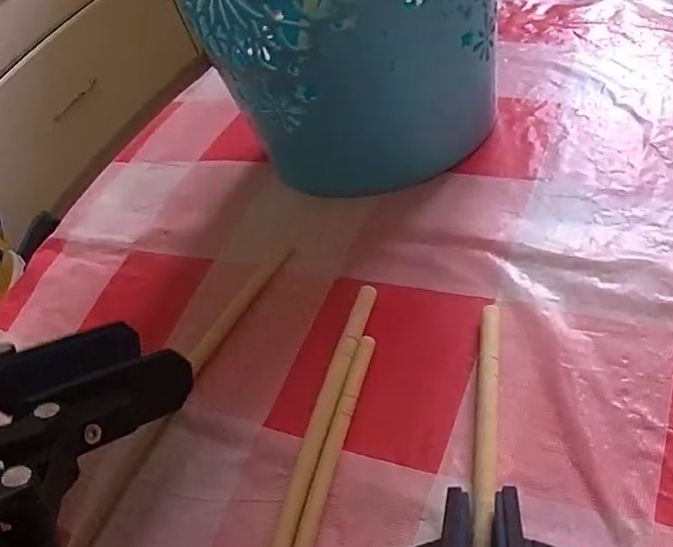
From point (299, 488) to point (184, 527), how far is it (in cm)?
4.0

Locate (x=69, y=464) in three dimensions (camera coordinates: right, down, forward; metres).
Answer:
(-0.067, 0.041, 0.115)

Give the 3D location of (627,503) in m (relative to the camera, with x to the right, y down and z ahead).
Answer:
(0.067, 0.054, 0.107)

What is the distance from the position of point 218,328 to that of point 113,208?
0.127 metres

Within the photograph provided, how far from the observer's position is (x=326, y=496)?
13.6cm

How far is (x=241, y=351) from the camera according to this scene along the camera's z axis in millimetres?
180

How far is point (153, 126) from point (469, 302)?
248mm

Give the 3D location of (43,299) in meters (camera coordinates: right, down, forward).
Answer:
(-0.149, 0.005, 0.245)

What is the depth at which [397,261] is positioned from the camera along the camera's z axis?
0.183m

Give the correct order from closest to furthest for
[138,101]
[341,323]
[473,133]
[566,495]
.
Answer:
[566,495] → [341,323] → [473,133] → [138,101]

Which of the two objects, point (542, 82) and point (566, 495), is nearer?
point (566, 495)

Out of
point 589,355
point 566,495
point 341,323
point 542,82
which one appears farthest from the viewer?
point 542,82

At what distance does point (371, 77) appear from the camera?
16.7cm

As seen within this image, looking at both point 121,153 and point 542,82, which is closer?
point 542,82

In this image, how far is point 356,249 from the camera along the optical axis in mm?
193

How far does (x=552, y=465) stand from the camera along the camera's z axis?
0.120m

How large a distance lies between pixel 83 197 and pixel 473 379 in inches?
9.92

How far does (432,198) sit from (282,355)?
0.079 metres

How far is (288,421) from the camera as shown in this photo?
0.156 metres

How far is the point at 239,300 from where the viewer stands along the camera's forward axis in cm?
19.5

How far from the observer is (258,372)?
0.171m

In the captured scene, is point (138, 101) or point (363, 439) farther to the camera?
point (138, 101)

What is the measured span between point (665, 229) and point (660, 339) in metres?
0.045
